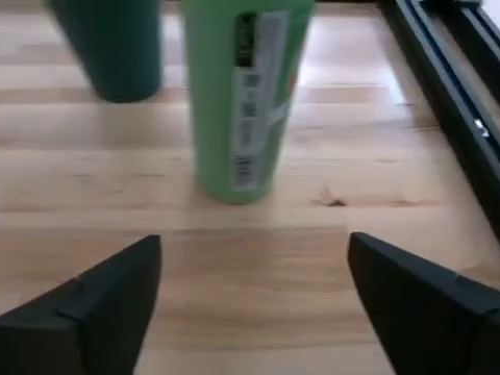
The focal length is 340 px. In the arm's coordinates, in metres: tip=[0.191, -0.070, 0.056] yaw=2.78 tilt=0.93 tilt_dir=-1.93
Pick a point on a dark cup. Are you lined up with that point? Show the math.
Dark cup: pixel (121, 47)
Spot straight below the gripper: (251, 305)
Error right in the image: about -0.077 m
Error up in the image: about 0.139 m
Image right, in the arm's axes = (cos(yaw), sin(yaw)) = (cos(2.78), sin(2.78)) = (-0.935, 0.354)
Image up, in the arm's axes = (-sin(yaw), cos(yaw)) = (-0.354, -0.935)
Move = error right * image right + error up * image up = -0.077 * (-0.935, 0.354) + 0.139 * (-0.354, -0.935) = (0.023, -0.157) m
Target = tip + move = (0.191, -0.070) + (0.023, -0.157) = (0.214, -0.227) m
Length of the move = sqrt(0.023^2 + (-0.157)^2) = 0.159 m
Lined up (within 0.02 m)? 0.159 >= 0.02, so no
